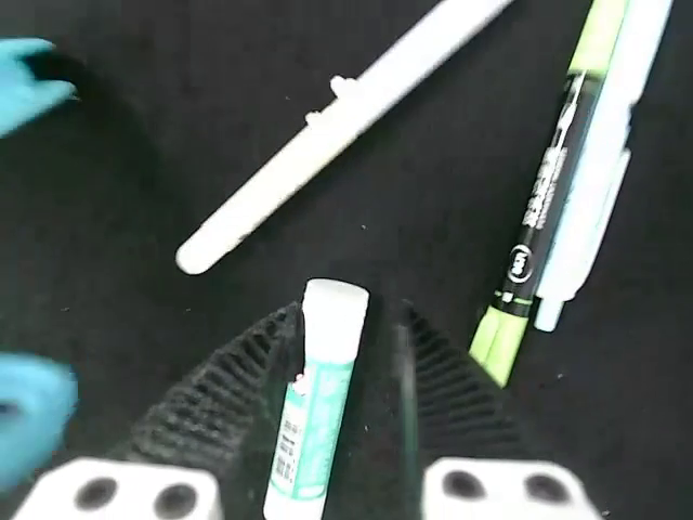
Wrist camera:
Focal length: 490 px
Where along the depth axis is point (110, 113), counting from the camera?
16.8 cm.
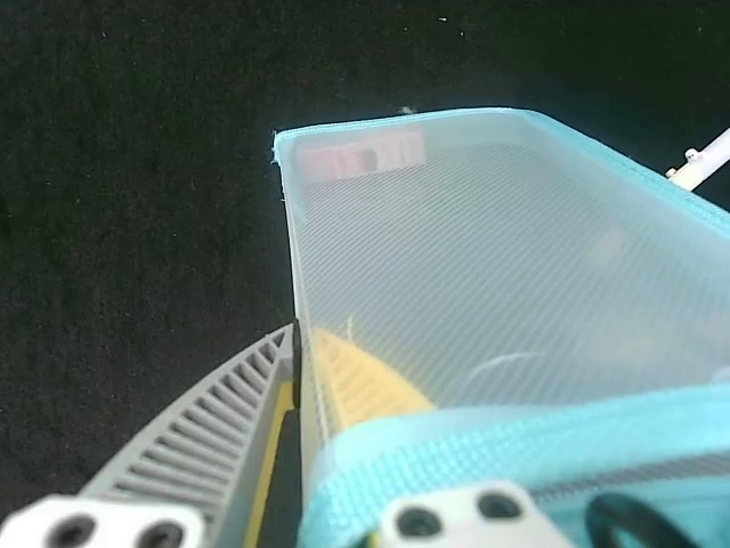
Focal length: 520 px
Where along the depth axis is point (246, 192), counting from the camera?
24.7 cm.
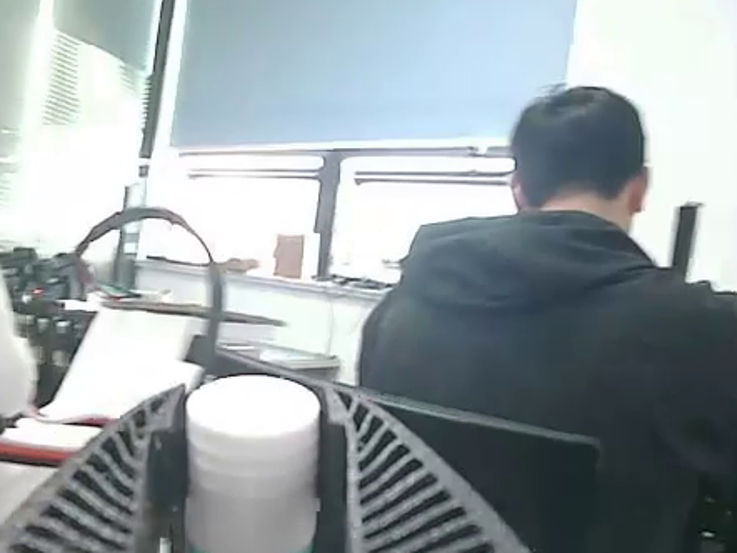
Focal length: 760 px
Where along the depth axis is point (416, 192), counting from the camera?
270.7 cm.
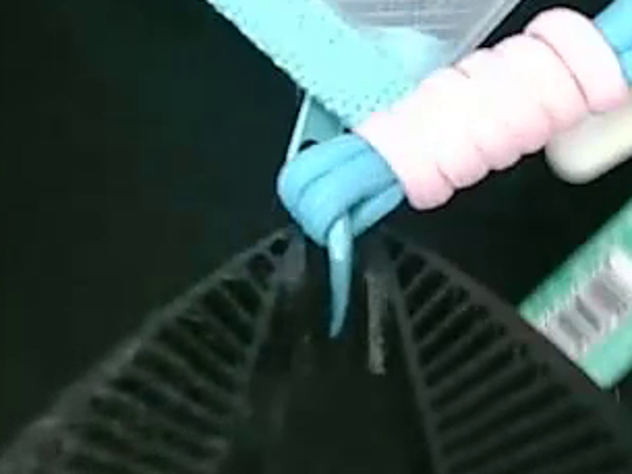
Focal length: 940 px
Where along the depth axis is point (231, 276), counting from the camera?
12.1 cm.
